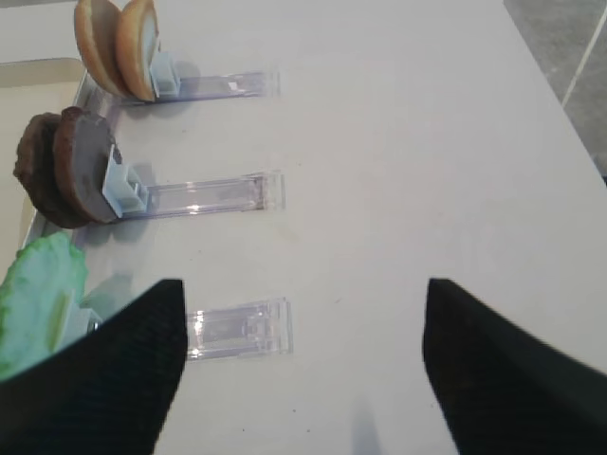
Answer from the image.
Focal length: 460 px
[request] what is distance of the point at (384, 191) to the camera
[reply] Roughly 0.401 m.
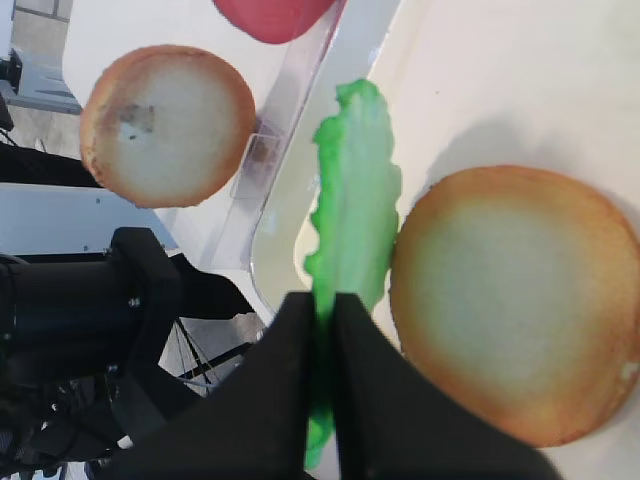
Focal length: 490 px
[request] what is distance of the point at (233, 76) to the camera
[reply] Roughly 0.273 m.
